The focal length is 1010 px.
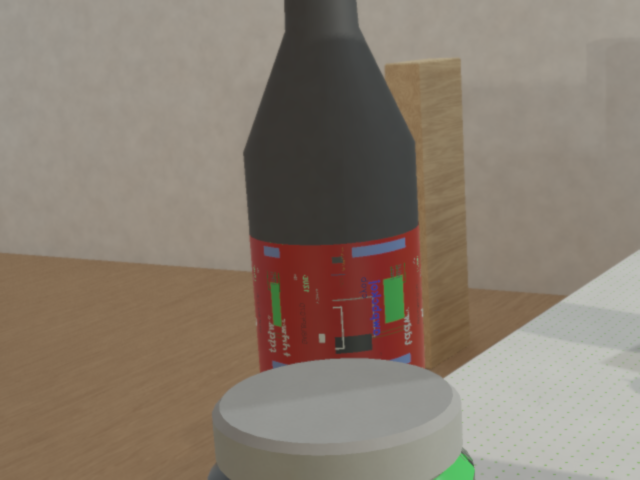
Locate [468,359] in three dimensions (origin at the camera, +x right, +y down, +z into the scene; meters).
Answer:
(0.438, 0.352, 2.965)

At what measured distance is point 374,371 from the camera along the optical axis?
0.27m

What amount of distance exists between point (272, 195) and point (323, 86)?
50mm

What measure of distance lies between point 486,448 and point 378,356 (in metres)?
0.17

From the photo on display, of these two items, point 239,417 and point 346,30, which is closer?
point 239,417

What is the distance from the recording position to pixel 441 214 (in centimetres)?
287.9

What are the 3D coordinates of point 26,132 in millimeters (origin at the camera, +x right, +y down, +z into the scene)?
(-1376, -504, 4713)

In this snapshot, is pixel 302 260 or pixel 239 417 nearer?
pixel 239 417

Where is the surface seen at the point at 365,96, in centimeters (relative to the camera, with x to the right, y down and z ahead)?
(1.9, -5.9, 41.6)

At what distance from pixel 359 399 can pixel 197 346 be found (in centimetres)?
304.5

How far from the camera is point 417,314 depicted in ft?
1.45

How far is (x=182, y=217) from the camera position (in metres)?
4.36

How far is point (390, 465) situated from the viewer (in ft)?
0.75

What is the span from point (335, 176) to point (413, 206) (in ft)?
0.14

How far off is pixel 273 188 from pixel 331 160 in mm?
28

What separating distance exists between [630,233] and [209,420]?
163.9 cm

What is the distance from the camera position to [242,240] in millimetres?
4227

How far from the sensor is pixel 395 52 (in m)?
3.71

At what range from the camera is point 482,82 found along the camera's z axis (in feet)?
11.70

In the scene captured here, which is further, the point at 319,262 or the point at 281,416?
the point at 319,262

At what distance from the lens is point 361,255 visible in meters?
0.42
